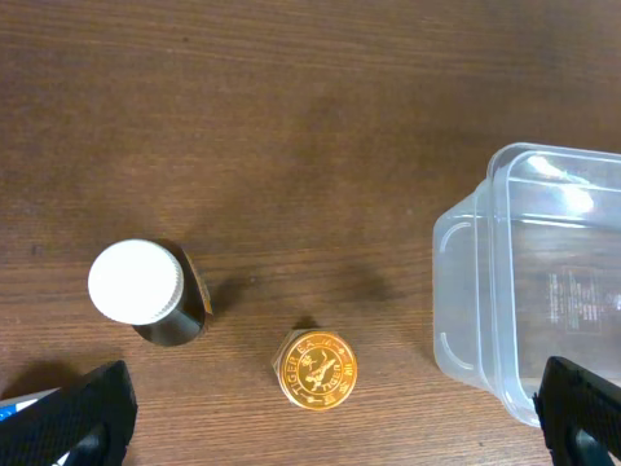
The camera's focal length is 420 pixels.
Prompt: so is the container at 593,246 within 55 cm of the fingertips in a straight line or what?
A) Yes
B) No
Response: A)

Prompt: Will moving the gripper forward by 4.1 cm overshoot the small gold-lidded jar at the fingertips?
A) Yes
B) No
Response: B)

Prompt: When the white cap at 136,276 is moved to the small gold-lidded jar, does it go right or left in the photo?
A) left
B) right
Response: B)

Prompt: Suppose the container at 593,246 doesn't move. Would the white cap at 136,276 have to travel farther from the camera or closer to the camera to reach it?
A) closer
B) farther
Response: B)

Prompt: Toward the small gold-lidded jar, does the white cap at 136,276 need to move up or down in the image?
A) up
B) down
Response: B)

